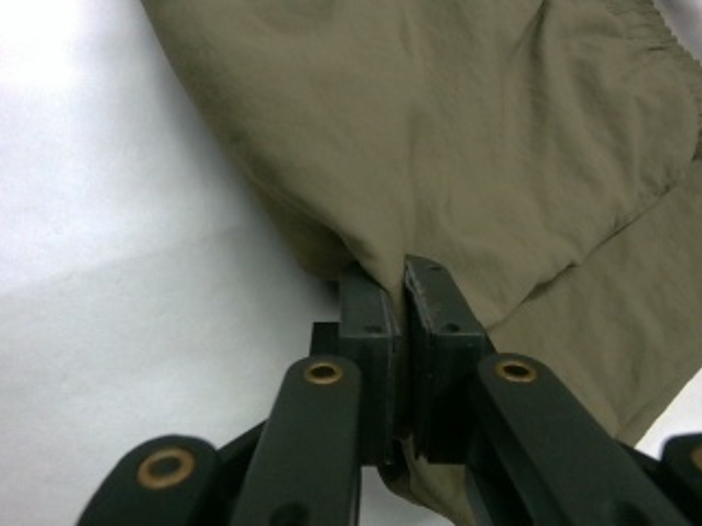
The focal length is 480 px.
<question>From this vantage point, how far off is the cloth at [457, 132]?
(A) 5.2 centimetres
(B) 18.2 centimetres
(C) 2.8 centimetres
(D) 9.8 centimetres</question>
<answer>(B) 18.2 centimetres</answer>
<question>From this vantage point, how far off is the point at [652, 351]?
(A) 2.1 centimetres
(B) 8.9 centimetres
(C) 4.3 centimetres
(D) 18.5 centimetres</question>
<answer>(D) 18.5 centimetres</answer>
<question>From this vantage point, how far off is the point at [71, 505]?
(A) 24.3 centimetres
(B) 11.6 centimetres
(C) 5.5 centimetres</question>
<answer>(B) 11.6 centimetres</answer>
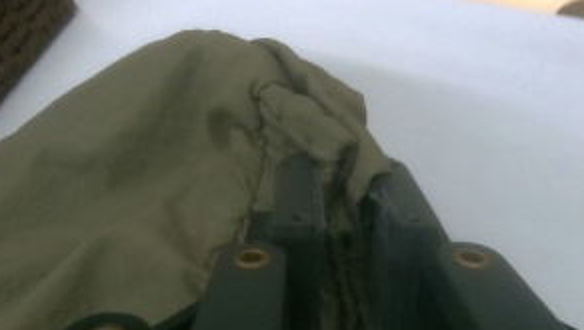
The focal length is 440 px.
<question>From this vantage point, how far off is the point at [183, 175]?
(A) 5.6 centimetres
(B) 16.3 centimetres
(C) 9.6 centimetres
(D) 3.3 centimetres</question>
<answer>(B) 16.3 centimetres</answer>
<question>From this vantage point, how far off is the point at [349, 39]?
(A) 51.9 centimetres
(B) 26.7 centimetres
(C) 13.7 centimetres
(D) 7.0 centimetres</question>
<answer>(B) 26.7 centimetres</answer>
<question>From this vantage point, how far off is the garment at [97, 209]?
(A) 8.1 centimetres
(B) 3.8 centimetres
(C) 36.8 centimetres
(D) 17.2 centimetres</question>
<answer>(D) 17.2 centimetres</answer>
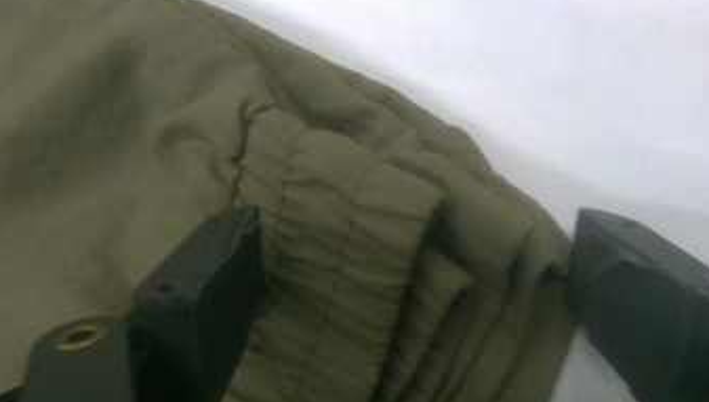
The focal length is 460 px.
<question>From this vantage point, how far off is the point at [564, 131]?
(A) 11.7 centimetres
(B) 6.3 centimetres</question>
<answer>(A) 11.7 centimetres</answer>
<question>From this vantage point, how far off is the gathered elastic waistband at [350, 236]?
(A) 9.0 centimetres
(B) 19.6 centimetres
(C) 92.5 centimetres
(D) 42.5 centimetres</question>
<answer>(A) 9.0 centimetres</answer>
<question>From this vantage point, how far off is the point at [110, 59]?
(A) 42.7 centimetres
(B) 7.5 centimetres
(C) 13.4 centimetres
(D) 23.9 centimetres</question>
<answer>(C) 13.4 centimetres</answer>
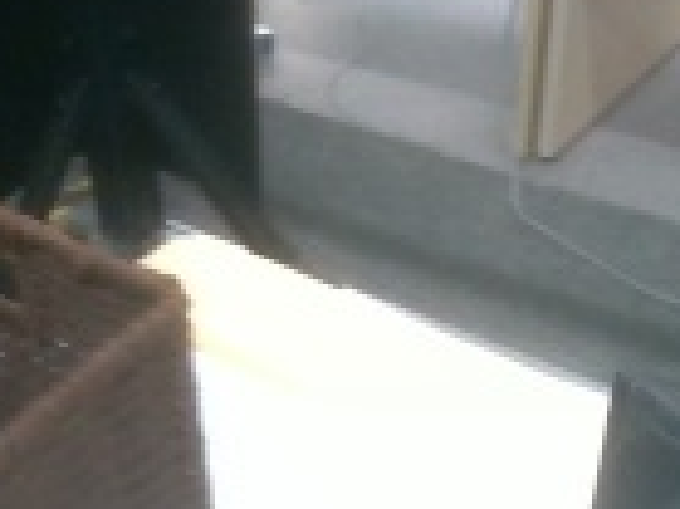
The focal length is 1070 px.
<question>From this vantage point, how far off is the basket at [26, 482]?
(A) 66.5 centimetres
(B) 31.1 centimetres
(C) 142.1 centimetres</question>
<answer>(B) 31.1 centimetres</answer>
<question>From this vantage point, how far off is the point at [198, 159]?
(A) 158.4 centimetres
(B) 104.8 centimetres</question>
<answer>(A) 158.4 centimetres</answer>
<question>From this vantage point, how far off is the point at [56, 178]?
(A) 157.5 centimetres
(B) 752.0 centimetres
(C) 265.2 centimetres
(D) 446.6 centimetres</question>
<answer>(A) 157.5 centimetres</answer>
